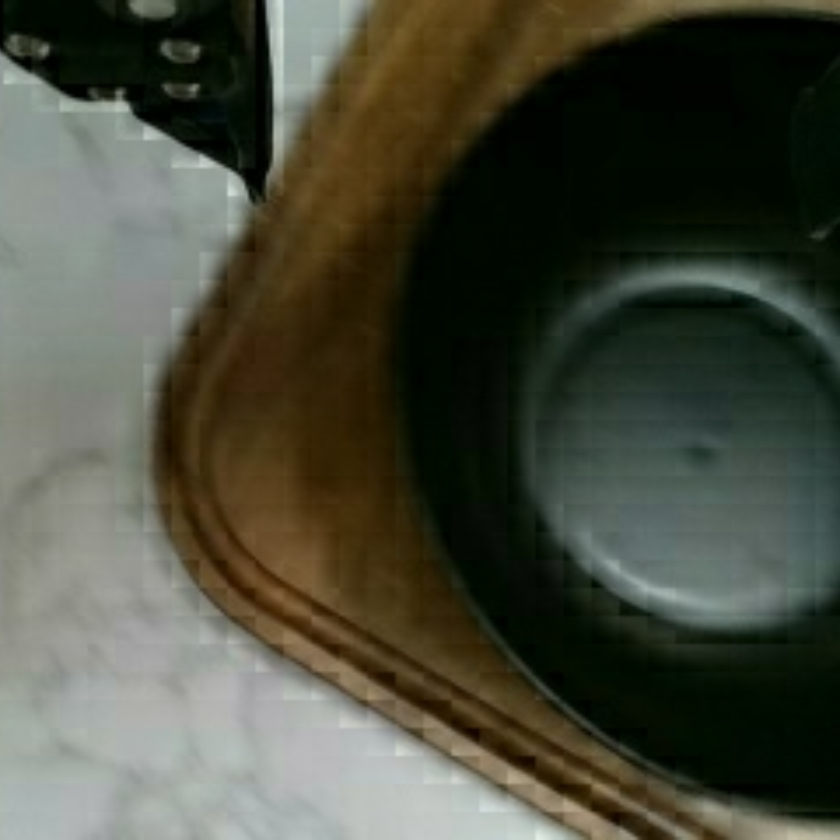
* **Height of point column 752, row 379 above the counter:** 1.7 cm
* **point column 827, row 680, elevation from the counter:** 3.3 cm
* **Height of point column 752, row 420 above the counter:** 1.7 cm
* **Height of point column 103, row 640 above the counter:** 0.0 cm
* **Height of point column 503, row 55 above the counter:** 1.6 cm
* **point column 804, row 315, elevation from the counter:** 2.1 cm
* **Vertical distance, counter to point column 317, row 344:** 1.6 cm
